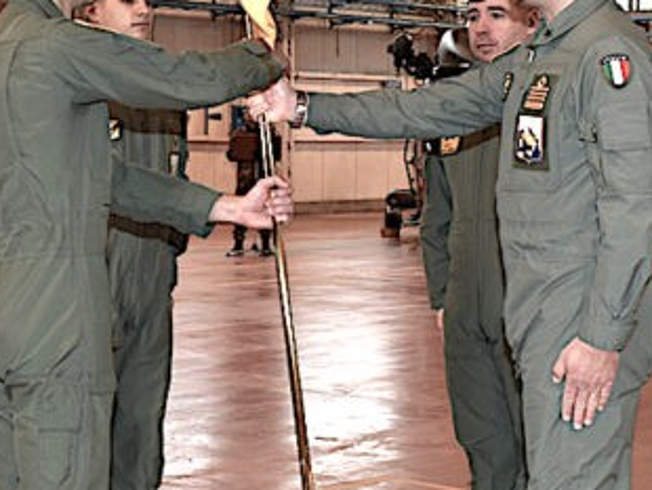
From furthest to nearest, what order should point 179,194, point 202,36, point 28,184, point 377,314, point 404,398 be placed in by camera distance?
point 202,36 > point 377,314 > point 404,398 > point 179,194 > point 28,184

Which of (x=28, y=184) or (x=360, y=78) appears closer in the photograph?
(x=28, y=184)

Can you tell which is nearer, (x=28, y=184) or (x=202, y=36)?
(x=28, y=184)

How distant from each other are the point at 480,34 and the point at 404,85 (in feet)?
78.0

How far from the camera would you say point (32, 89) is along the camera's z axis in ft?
10.9

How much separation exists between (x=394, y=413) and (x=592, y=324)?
16.0 feet

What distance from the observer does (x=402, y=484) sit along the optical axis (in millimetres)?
6467

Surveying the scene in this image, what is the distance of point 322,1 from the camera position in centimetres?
2948

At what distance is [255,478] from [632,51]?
11.6 feet

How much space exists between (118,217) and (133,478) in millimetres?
749

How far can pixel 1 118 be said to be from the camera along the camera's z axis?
3352mm

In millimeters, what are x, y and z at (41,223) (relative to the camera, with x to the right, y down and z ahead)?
(-599, -44, 3341)

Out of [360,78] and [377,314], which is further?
[360,78]

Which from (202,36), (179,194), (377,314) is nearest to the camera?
(179,194)

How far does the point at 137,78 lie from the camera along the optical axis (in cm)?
330

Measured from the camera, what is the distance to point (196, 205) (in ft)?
13.3

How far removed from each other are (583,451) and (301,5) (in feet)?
85.6

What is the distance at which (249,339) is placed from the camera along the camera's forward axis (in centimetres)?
1120

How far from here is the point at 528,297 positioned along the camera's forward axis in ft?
11.7

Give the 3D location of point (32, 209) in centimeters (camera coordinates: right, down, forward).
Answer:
(-62, -8, 334)

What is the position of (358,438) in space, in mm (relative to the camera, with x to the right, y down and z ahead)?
(153, 911, 7522)

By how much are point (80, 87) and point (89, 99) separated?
0.04 m

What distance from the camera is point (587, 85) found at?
3436mm
